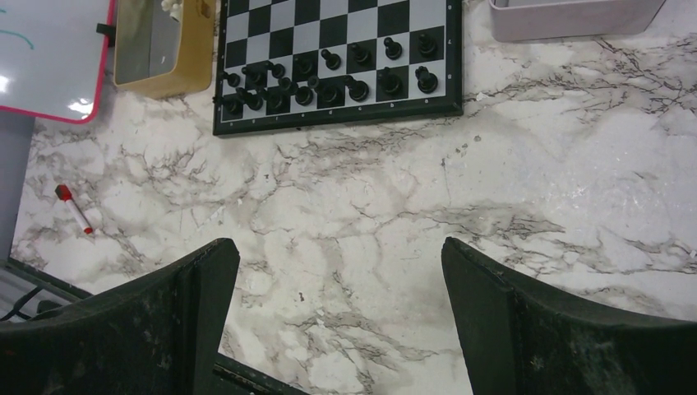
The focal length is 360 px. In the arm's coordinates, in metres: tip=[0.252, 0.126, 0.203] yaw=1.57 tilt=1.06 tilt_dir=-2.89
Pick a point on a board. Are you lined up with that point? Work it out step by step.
Board: pixel (277, 32)
Going straight down, the gripper lands at: (433, 246)
Error right in the image ≈ -0.154 m
Error up in the image ≈ 0.234 m
Image right, in the arm's axes = (cos(yaw), sin(yaw)) = (cos(1.57), sin(1.57)) = (0.001, 1.000)
Image up, in the arm's axes = (-sin(yaw), cos(yaw)) = (-1.000, 0.001)
Move = error right * image right + error up * image up = -0.154 * (0.001, 1.000) + 0.234 * (-1.000, 0.001) = (-0.234, -0.154) m
New position = tip + move = (0.252, 0.126) + (-0.234, -0.154) = (0.018, -0.028) m
Distance to move = sqrt((-0.234)^2 + (-0.154)^2) = 0.280 m
Lined up (within 0.02 m)? 0.280 >= 0.02, so no
